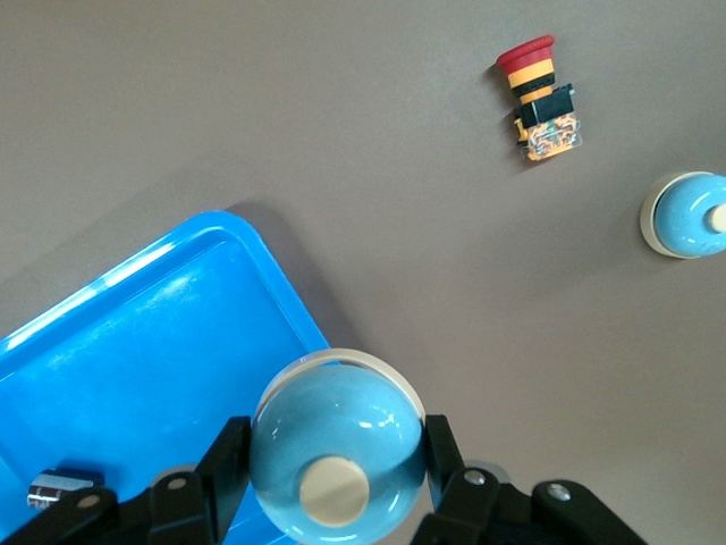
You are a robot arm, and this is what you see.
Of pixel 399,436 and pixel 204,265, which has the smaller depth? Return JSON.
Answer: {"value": "pixel 399,436"}
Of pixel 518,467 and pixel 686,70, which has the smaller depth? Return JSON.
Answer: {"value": "pixel 686,70"}
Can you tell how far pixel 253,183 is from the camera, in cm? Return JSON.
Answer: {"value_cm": 33.5}
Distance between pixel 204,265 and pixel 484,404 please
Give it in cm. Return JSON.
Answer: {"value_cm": 25.4}
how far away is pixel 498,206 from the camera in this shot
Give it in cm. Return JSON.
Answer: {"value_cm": 33.4}
